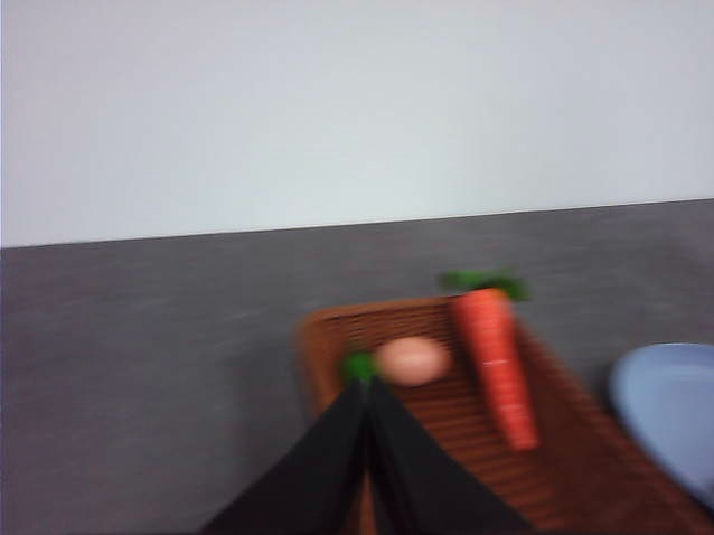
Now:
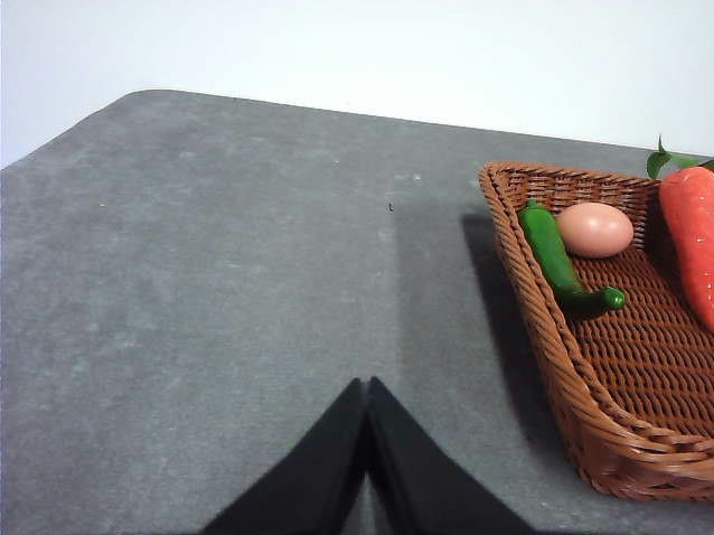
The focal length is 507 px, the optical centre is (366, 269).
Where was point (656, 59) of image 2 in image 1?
[452, 144]
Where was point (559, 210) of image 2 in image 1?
[380, 344]
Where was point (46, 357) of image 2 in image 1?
out of view
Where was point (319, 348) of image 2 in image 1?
out of view
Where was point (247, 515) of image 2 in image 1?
on the gripper
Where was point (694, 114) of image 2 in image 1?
[495, 182]
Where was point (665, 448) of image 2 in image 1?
out of view
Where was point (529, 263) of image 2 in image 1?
hidden
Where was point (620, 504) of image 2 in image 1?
out of view
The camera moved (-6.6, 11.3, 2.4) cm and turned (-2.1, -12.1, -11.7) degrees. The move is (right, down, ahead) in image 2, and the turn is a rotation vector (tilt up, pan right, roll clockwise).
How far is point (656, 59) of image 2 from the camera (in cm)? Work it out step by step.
Match in image 1: (452, 144)
Lens distortion: small
Without the rotation = (452, 144) rotated by (2.1, 12.1, 11.7) degrees = (597, 148)
Parallax in y = 148 - 59 = 89 px
Pixels from centre = 148 - 269 = -121 px
Depth = (focal length * move down - pixels from centre * move ahead) / parallax = (507 * 11.3 - (-121) * 2.4) / 89 = (5729.1 - (-290.4)) / 89 = 6019.5 / 89 = 67.6 cm
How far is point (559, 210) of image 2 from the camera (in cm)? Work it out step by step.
Match in image 1: (380, 344)
Lens distortion: small
Without the rotation = (380, 344) rotated by (2.1, 12.1, 11.7) degrees = (474, 339)
Parallax in y = 339 - 210 = 129 px
Pixels from centre = 339 - 269 = 70 px
Depth = (focal length * move down - pixels from centre * move ahead) / parallax = (507 * 11.3 - 70 * 2.4) / 129 = (5729.1 - 168) / 129 = 5561.1 / 129 = 43.1 cm
